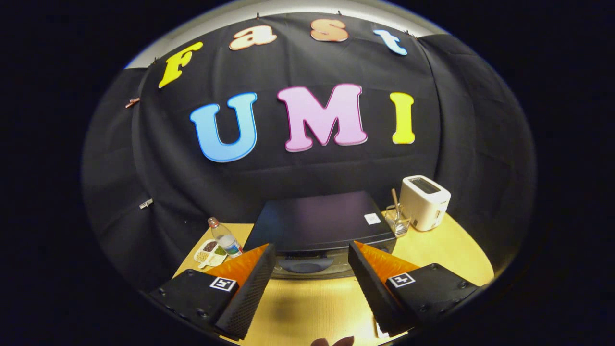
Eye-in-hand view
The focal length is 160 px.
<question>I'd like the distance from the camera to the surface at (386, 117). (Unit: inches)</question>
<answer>24.9 in</answer>
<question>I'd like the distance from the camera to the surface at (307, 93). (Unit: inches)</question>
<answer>22.1 in</answer>
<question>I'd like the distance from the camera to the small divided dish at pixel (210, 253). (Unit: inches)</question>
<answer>17.4 in</answer>
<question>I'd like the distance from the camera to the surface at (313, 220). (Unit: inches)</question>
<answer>14.5 in</answer>
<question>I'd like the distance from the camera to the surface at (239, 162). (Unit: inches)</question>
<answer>25.0 in</answer>
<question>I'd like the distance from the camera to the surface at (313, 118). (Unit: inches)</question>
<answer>23.8 in</answer>
